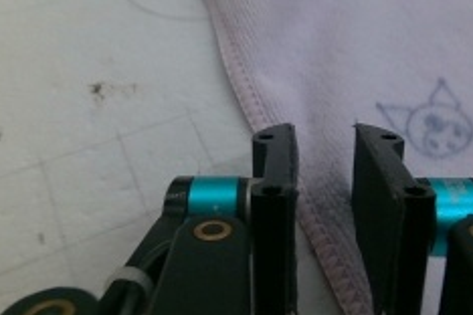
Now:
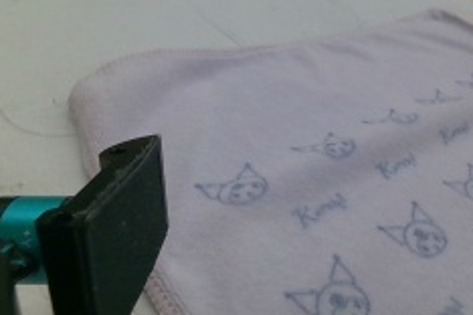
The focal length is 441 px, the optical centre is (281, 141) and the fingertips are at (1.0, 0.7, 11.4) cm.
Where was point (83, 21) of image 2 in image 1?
out of view
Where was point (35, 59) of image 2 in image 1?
out of view
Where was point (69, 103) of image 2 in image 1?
out of view
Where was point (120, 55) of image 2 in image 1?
out of view
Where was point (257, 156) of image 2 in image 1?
[454, 68]
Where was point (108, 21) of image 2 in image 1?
out of view
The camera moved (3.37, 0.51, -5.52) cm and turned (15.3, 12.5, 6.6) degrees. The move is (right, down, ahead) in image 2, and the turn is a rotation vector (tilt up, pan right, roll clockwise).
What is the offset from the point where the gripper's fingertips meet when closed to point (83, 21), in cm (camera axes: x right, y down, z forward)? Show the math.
Match in image 1: out of view, so can't triangulate
Estimated depth ≈ 27.0 cm
Right of the camera = (x − centre x) × depth / focal length = (83 − 281) × 27.0 / 441 = -12.1 cm
Down from the camera = (y − centre y) × depth / focal length = (21 − 141) × 27.0 / 441 = -7.3 cm
Offset = (right, down, depth) − fingertips = (-12.1, -7.3, 27.0) − (1.0, 0.7, 11.4) = (-13.1, -8.0, 15.6) cm
If I closed now, would that point be between the fingertips? no
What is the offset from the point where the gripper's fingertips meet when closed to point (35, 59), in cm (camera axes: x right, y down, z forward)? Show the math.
Match in image 1: out of view, so can't triangulate
Estimated depth ≈ 22.9 cm
Right of the camera = (x − centre x) × depth / focal length = (35 − 281) × 22.9 / 441 = -12.8 cm
Down from the camera = (y − centre y) × depth / focal length = (59 − 141) × 22.9 / 441 = -4.3 cm
Offset = (right, down, depth) − fingertips = (-12.8, -4.3, 22.9) − (1.0, 0.7, 11.4) = (-13.8, -5.0, 11.5) cm
If I closed now, would that point be between the fingertips? no
